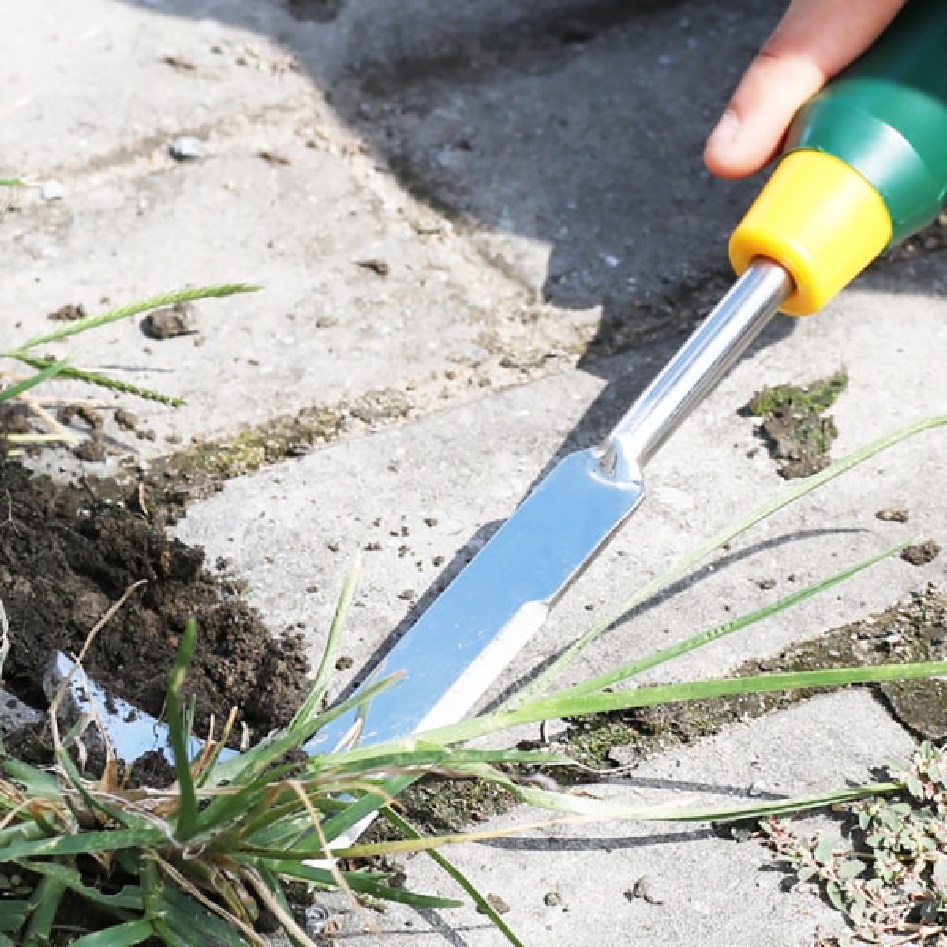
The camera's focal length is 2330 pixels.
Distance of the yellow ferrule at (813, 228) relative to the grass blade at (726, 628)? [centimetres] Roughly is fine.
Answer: approx. 13cm
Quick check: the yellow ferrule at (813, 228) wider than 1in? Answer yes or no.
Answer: yes
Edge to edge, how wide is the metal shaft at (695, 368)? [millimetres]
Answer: approx. 13mm
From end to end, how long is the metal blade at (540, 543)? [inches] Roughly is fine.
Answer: approx. 8in
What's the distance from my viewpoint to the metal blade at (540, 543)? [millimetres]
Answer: approx. 570mm
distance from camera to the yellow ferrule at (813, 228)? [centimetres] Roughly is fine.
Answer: approx. 60cm
